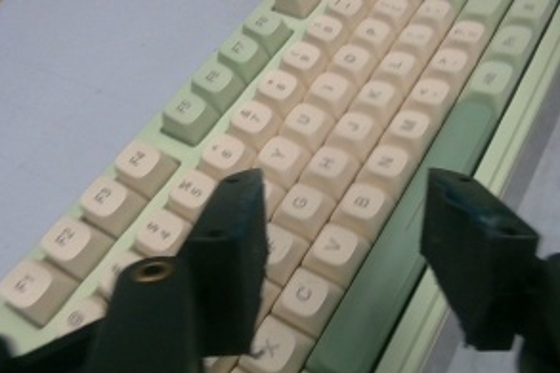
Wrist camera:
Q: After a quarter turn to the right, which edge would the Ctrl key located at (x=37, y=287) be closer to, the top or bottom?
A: Top
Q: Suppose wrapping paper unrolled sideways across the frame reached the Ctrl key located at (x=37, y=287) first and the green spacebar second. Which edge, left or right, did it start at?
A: Left
